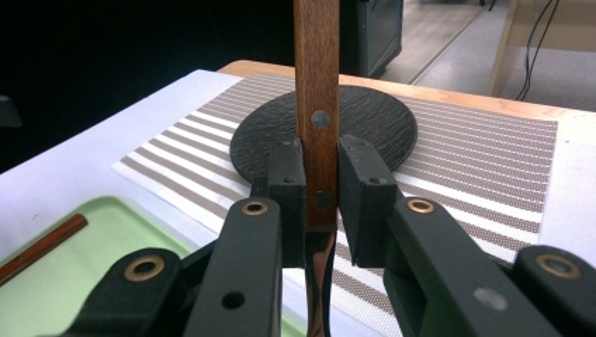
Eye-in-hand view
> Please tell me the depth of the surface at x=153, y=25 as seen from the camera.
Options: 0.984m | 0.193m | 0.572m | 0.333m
0.984m
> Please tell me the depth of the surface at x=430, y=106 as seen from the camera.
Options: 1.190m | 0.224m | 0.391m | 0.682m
0.391m
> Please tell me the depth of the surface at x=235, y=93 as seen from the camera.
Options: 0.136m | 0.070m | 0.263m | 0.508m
0.508m
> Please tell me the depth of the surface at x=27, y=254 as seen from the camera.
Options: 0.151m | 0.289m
0.289m
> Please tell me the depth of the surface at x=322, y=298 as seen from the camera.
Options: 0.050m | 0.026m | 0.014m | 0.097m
0.097m
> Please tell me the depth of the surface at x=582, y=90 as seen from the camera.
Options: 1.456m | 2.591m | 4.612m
1.456m
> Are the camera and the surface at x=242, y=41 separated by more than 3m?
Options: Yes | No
No
